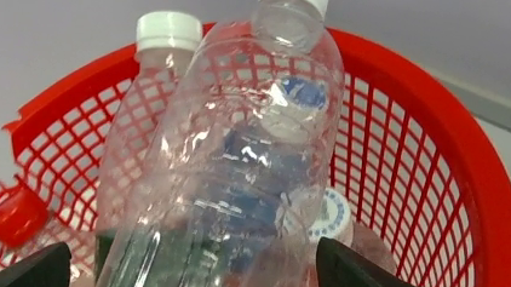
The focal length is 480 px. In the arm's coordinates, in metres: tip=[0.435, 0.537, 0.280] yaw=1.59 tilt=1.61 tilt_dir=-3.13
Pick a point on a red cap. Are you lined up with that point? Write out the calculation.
Red cap: at (15, 222)
Where the gripper would land if lowered vertically: (192, 251)
Gap right in the image ≈ -0.105 m
Gap up in the image ≈ 0.062 m
Image right, in the arm's axes = (cos(yaw), sin(yaw)) = (cos(1.59), sin(1.59)) = (-0.019, 1.000)
Image up, in the arm's axes = (-sin(yaw), cos(yaw)) = (-1.000, -0.019)
Move = gap right × image right + gap up × image up = -0.105 × (-0.019, 1.000) + 0.062 × (-1.000, -0.019) = (-0.060, -0.106) m
New position = tip + move = (0.435, 0.537) + (-0.060, -0.106) = (0.375, 0.431) m
Distance to move = √((-0.060)² + (-0.106)²) = 0.122 m
Lined up (within 0.02 m)? 0.122 ≥ 0.02, so no
